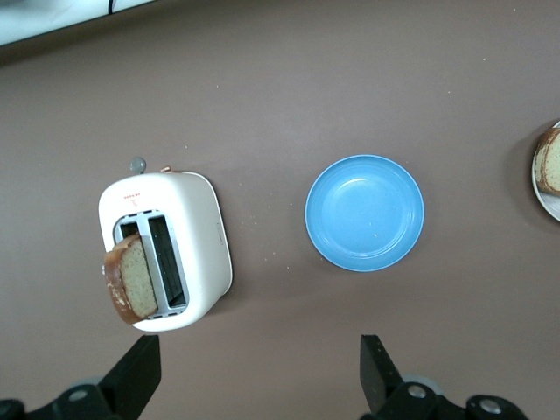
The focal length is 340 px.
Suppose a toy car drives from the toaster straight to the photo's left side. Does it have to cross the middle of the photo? no
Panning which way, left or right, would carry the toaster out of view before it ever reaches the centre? right
